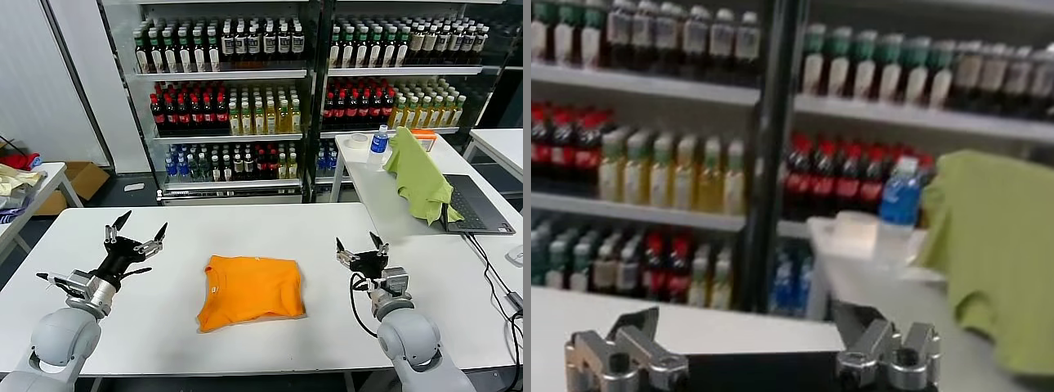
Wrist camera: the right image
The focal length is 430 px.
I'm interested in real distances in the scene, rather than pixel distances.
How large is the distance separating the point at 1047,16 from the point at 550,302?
1422 millimetres

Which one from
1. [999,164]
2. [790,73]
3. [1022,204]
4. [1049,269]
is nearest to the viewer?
[1049,269]

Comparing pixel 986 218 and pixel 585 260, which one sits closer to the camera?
pixel 986 218

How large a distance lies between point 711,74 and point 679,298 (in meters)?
0.668

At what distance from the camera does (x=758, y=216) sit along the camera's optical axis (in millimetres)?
1168

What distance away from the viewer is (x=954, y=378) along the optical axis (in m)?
0.499

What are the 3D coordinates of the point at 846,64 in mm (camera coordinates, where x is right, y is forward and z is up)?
(144, 1242, 362)

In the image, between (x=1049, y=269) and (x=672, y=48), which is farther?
(x=672, y=48)

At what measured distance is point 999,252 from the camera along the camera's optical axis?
0.551 metres

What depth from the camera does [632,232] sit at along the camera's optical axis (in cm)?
140.5

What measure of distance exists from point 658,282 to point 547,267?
0.348 metres

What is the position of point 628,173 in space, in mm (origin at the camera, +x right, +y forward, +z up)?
(-474, 1202, 64)

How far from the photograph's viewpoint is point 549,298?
499 millimetres

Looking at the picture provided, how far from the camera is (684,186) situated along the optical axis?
4.007 feet

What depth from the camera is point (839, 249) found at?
2.991ft

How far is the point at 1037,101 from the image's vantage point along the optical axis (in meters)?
1.330

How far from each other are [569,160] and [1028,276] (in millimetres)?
1132

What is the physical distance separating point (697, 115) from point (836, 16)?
1.791ft

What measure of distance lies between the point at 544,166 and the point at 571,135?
11.8 cm

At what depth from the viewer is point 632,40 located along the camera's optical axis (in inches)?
45.73

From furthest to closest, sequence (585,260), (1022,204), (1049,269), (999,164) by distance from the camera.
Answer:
1. (585,260)
2. (999,164)
3. (1022,204)
4. (1049,269)

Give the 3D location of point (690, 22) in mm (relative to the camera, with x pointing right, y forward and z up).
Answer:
(-280, 1171, 469)

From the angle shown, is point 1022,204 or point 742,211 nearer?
point 1022,204
